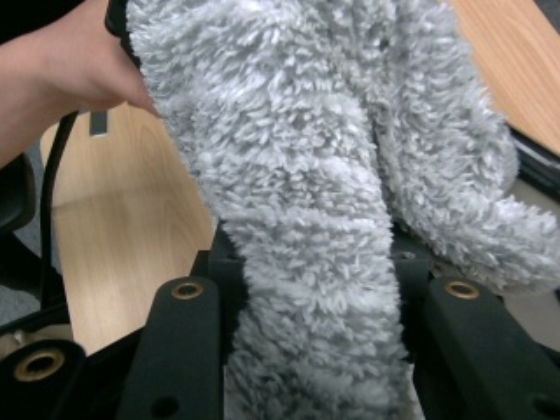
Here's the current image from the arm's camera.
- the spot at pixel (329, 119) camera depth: 3 inches
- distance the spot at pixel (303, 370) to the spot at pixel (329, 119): 2 inches
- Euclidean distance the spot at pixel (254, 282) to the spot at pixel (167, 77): 2 inches
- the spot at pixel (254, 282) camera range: 3 inches
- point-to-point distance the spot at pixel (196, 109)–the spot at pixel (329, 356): 2 inches
